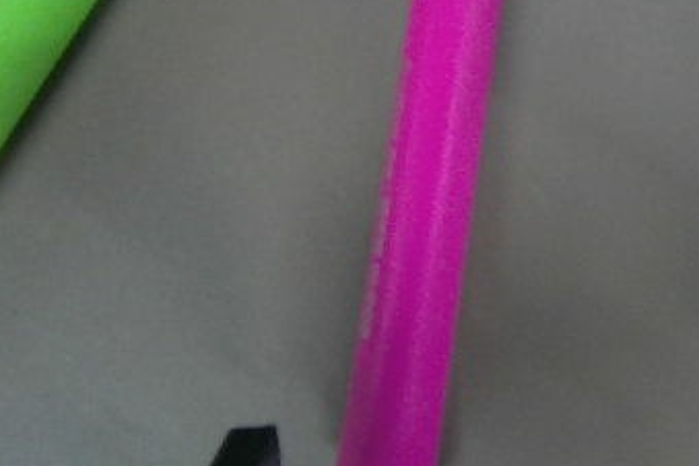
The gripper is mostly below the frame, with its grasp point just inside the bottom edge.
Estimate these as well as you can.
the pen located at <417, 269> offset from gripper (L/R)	2.2 centimetres left
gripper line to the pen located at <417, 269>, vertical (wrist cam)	3.1 centimetres up
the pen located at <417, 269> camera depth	15.5 centimetres
